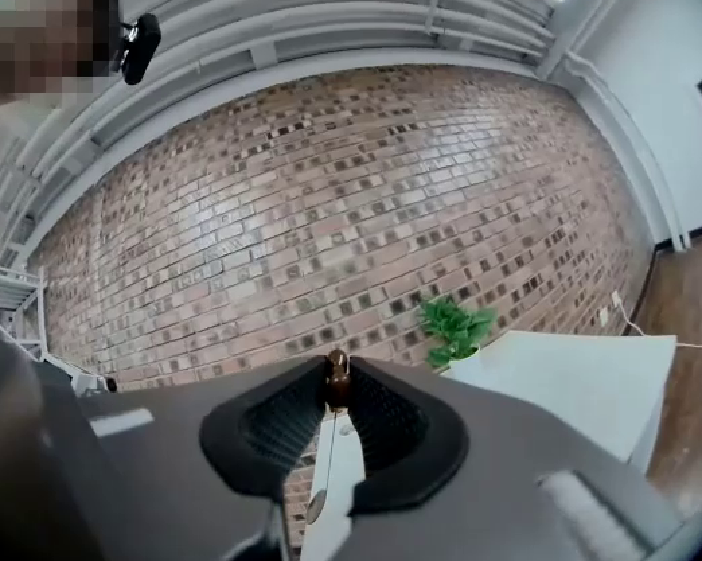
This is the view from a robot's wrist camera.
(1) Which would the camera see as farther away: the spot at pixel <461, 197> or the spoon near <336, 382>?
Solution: spot at pixel <461, 197>
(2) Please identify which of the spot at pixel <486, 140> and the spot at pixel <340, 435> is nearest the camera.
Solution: spot at pixel <340, 435>
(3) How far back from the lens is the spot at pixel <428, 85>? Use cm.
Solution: 87.3
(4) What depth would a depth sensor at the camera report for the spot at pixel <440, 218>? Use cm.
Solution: 75.5
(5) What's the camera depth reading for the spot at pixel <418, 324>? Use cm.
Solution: 70.1
